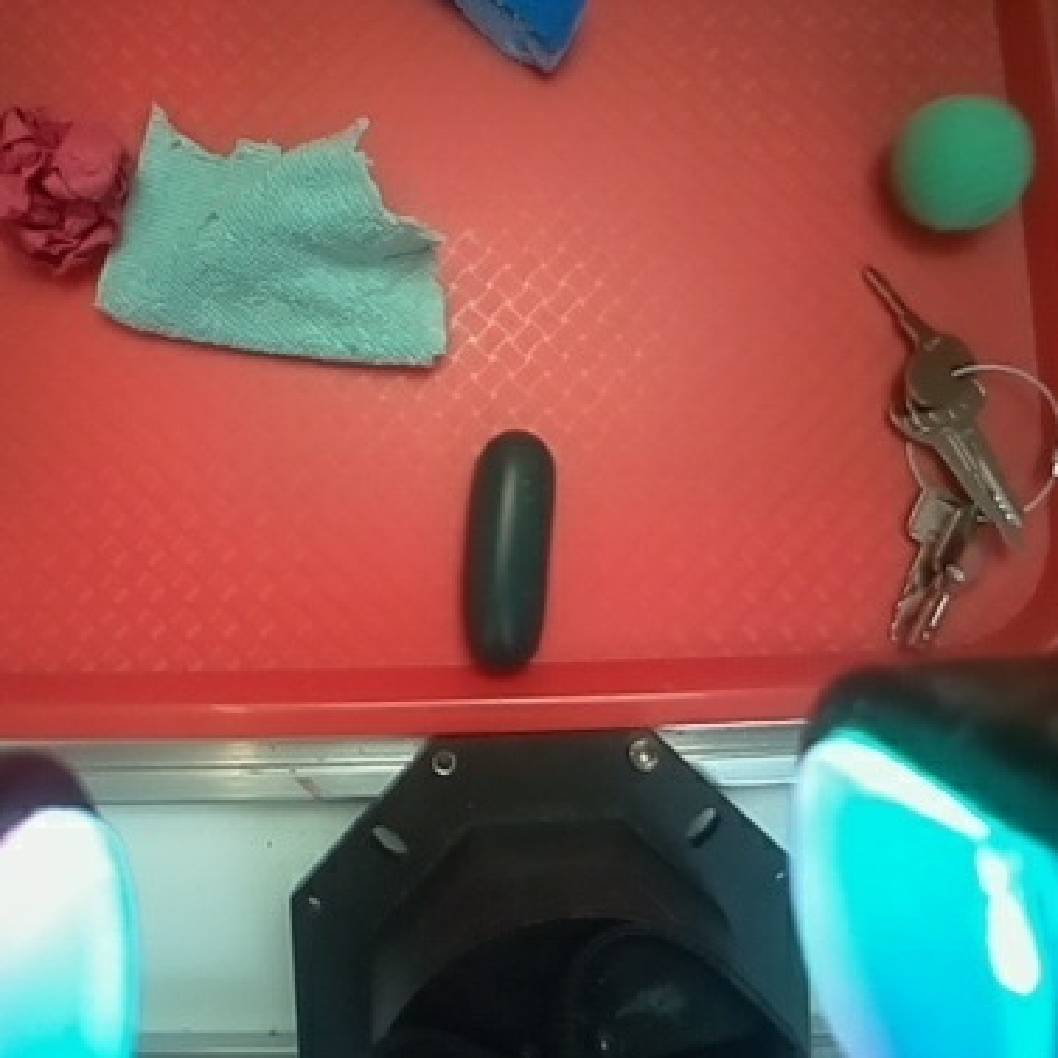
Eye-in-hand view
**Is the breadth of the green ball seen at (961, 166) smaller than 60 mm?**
yes

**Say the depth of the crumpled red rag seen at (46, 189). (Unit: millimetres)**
298

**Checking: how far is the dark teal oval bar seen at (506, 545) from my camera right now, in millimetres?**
287

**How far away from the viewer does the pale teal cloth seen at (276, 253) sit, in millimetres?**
304

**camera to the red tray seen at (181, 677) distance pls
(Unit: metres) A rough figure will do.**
0.30

